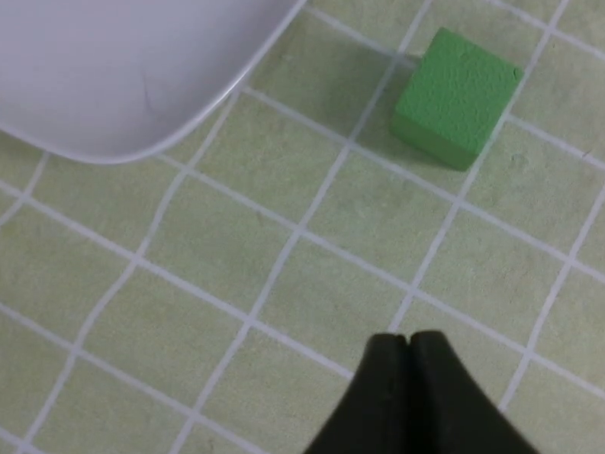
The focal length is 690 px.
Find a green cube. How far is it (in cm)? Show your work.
Position in the image: (455, 97)
Opposite edges: (424, 153), (483, 49)
Size in pixels = sqrt((483 - 424)^2 + (153 - 49)^2) = 120 px
Physical size ≈ 4.4 cm
Depth = focal length * physical size / size in pixels = 690 * 4.4 / 120 = 25.3 cm
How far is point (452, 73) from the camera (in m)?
0.242
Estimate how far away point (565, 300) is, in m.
0.266
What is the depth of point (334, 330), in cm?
26.1
